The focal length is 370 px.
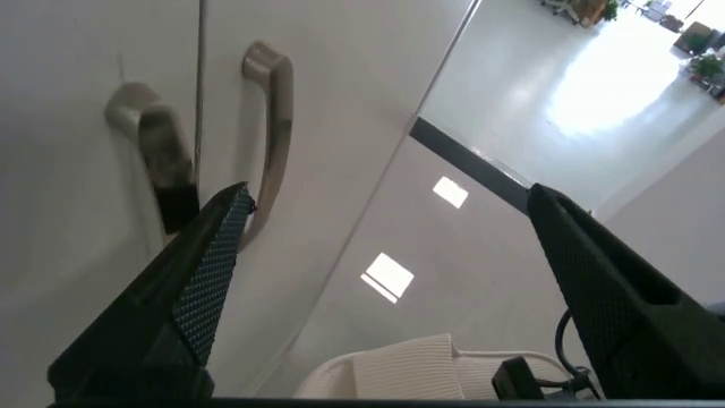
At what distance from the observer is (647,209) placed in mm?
1106

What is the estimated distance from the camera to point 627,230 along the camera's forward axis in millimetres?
1160

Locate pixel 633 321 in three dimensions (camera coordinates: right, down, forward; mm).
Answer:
(58, 24, 78)

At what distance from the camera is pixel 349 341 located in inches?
36.59

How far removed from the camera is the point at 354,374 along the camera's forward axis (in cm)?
26.3

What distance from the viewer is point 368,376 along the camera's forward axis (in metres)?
0.258

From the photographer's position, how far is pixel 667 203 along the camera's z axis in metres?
1.071

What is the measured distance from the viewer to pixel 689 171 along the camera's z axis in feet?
3.325

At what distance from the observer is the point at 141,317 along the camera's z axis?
74mm

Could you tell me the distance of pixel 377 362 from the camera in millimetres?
267
